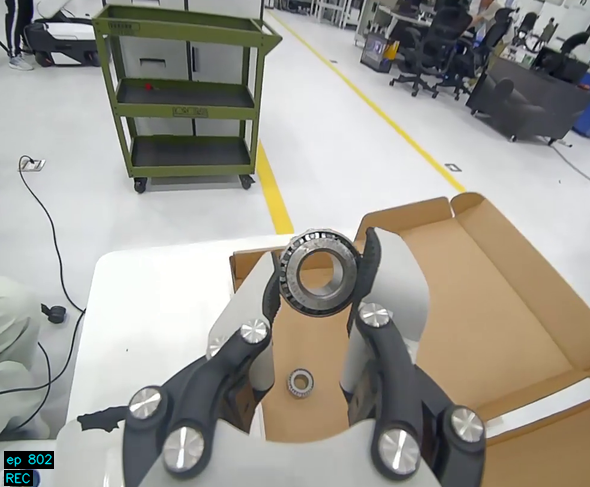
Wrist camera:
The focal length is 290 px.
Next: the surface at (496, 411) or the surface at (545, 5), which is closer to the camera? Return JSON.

{"estimate": "surface at (496, 411)"}

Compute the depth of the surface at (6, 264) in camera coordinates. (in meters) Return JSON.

{"estimate_m": 1.11}

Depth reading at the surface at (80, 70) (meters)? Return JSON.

{"estimate_m": 2.45}

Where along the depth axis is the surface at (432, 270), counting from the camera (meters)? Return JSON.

{"estimate_m": 0.46}

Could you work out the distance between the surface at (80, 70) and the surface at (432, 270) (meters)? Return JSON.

{"estimate_m": 3.26}

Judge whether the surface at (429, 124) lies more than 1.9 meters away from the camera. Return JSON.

{"estimate": true}

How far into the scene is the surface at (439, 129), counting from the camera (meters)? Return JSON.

{"estimate_m": 2.69}

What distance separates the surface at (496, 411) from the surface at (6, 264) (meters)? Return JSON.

{"estimate_m": 1.59}

